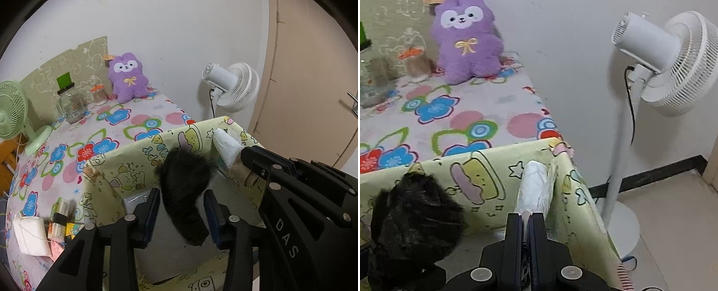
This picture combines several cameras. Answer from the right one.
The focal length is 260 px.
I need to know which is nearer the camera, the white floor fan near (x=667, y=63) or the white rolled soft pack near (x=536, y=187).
That's the white rolled soft pack.
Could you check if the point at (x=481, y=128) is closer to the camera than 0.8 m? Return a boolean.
True
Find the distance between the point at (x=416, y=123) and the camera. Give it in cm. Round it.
The point at (x=416, y=123) sits about 41 cm away.
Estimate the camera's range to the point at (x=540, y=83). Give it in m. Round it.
It's about 0.73 m away.
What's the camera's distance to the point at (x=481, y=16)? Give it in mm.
It's 503 mm away.
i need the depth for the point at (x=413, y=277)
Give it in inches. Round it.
About 4 in.
